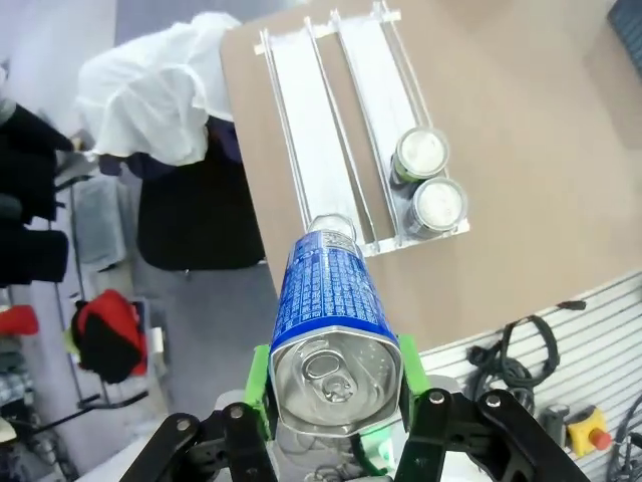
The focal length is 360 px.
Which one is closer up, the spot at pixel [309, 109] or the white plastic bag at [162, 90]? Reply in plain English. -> Of the spot at pixel [309, 109] and the white plastic bag at [162, 90], the shallower in depth is the spot at pixel [309, 109].
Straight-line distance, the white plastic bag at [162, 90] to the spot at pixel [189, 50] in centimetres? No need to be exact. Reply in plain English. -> The white plastic bag at [162, 90] and the spot at pixel [189, 50] sit about 14 centimeters from each other.
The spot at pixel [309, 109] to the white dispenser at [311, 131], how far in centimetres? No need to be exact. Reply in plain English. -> The actual distance between the spot at pixel [309, 109] and the white dispenser at [311, 131] is close to 3 centimeters.
